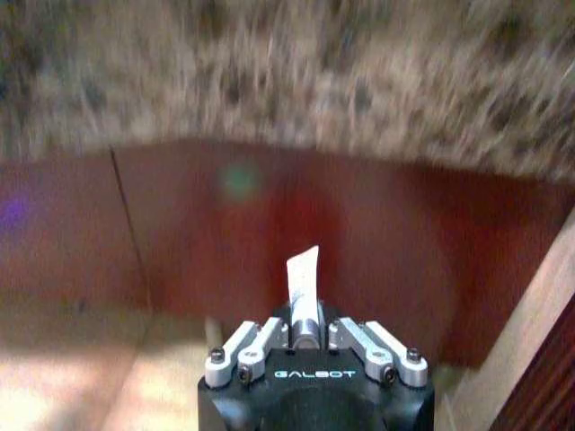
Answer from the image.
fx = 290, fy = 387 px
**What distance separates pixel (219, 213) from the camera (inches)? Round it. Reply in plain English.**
Relative to the camera, pixel (219, 213) sits at a depth of 22 inches.

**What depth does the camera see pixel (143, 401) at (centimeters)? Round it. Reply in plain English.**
Seen from the camera, pixel (143, 401) lies at a depth of 76 centimeters.

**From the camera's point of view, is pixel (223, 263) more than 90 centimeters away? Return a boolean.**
false

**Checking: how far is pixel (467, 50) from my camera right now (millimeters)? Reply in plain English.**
The estimated depth of pixel (467, 50) from the camera is 347 millimeters.

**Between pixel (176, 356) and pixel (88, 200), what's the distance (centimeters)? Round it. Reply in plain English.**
Going straight from pixel (176, 356) to pixel (88, 200) covers 42 centimeters.

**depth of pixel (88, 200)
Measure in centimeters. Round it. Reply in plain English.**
The distance between the lens and pixel (88, 200) is 58 centimeters.

